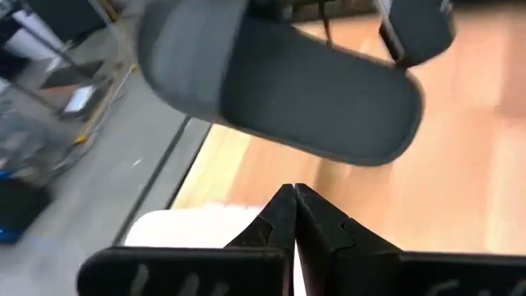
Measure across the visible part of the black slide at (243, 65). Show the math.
True size ≈ 21.9 cm
Endpoints: (139, 33), (420, 120)
Apparent size = √((420 - 139)² + (120 - 33)²) = 294 px
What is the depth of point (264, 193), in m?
0.333
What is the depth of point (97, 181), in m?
2.209
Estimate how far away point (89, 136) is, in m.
2.678
